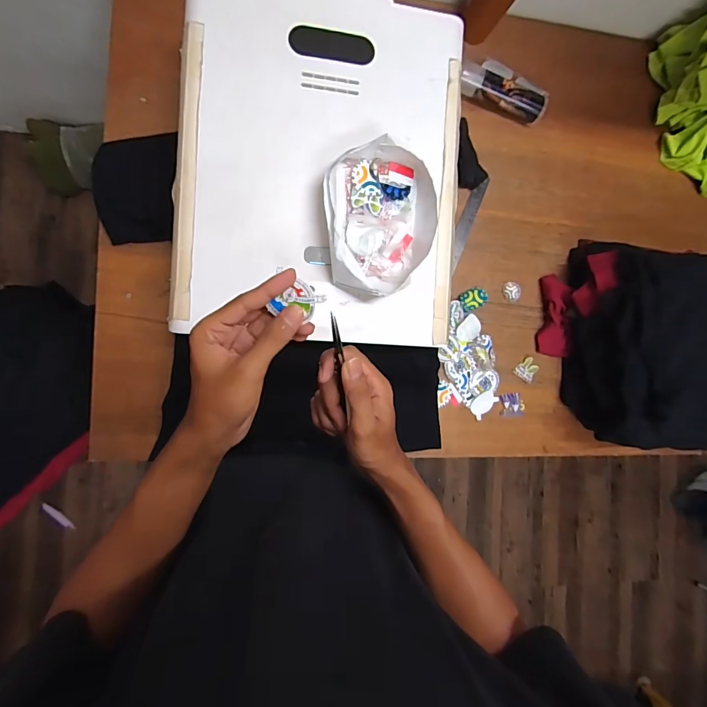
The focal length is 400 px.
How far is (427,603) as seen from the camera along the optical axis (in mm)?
328

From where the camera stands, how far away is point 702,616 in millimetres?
1867

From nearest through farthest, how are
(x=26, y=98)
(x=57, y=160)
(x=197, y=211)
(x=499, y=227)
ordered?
(x=197, y=211)
(x=499, y=227)
(x=57, y=160)
(x=26, y=98)

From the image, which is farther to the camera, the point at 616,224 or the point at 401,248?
the point at 616,224

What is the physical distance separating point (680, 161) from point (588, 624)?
1819mm

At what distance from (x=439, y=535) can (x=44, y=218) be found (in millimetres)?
1661

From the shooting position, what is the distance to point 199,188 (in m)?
0.530

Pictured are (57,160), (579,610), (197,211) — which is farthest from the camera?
(579,610)

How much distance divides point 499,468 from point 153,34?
169.6cm

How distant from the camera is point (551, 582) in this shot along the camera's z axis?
169.6 cm

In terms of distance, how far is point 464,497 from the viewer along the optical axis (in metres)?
1.617

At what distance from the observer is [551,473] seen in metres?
1.692

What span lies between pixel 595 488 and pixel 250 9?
6.483 feet

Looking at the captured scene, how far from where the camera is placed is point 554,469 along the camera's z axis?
169.4 cm

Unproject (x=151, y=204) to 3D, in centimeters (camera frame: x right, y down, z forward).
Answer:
(-34.3, -25.3, 65.6)

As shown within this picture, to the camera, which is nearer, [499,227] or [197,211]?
[197,211]

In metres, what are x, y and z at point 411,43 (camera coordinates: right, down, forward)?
(0.085, -0.459, 0.583)

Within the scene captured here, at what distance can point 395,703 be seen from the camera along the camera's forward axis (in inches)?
9.33

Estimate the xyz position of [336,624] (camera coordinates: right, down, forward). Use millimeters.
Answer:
(-12, 191, 282)

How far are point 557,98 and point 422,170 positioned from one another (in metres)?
0.532

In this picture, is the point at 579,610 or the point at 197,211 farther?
the point at 579,610

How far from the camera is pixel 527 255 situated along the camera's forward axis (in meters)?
0.814

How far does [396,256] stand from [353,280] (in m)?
0.093
